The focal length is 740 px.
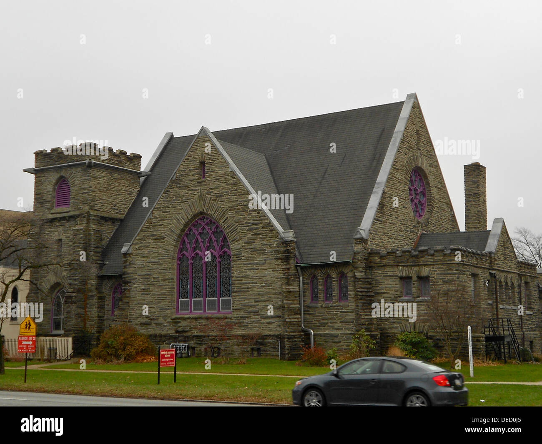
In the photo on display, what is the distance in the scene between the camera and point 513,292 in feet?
127

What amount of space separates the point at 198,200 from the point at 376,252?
9495 mm

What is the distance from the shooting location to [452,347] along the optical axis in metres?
32.8

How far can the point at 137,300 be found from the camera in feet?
129

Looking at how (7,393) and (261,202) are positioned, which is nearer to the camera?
(7,393)

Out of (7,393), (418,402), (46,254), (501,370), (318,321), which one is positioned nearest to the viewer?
(418,402)

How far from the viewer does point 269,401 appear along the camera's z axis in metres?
19.9

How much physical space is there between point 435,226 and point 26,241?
1115 inches

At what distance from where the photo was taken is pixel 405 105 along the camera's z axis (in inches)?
1585

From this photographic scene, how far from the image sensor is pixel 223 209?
3688 centimetres

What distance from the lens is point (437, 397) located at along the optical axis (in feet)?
52.4

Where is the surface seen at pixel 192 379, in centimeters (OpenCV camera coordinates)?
(-277, 559, 2616)

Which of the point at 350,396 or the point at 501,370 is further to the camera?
the point at 501,370

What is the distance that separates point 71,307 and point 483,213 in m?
24.2

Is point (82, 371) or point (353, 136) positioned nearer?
point (82, 371)

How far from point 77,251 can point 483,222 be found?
2341 cm

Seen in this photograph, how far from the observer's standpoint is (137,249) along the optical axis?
39.6 m

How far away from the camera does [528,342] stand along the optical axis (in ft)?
129

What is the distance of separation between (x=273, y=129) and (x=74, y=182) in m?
12.4

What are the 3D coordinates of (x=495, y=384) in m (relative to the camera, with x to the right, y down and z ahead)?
(7.16, 5.17, 23.45)

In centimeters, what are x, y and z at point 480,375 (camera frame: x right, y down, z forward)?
(775, 570, 2733)

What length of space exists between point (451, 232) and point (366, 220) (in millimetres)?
10267

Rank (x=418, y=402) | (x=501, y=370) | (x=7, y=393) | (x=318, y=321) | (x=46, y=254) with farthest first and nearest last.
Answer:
(x=46, y=254)
(x=318, y=321)
(x=501, y=370)
(x=7, y=393)
(x=418, y=402)
